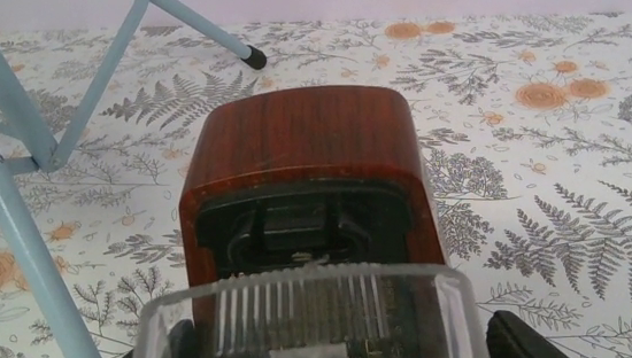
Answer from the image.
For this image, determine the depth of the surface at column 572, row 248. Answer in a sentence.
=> Relative to the camera, the surface at column 572, row 248 sits at a depth of 29cm.
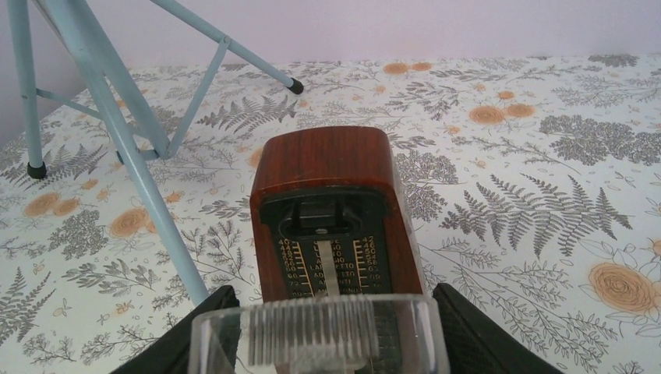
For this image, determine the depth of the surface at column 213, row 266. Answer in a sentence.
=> Relative to the camera, the surface at column 213, row 266 sits at a depth of 31cm.
